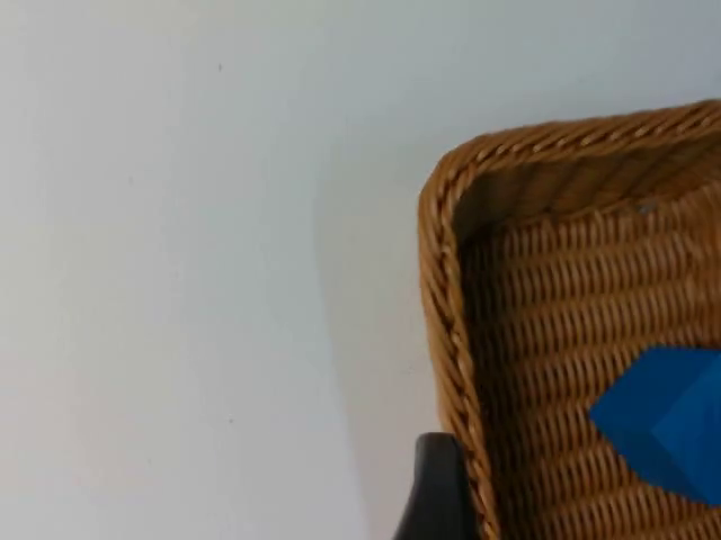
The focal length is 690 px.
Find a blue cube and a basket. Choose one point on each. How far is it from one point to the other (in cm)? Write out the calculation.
Blue cube: at (659, 415), depth ≈ 29.9 cm
Basket: at (569, 235), depth ≈ 34.3 cm
Difference across the image ≈ 8.4 cm
Depth difference = 34.3 − 29.9 = 4.4 cm
Straight-line distance = √(difference across the image² + depth difference²) = √(8.4² + 4.4²) = 9.5 cm
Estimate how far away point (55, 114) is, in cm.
29.1
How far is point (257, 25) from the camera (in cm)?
31.2
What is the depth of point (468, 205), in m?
0.29
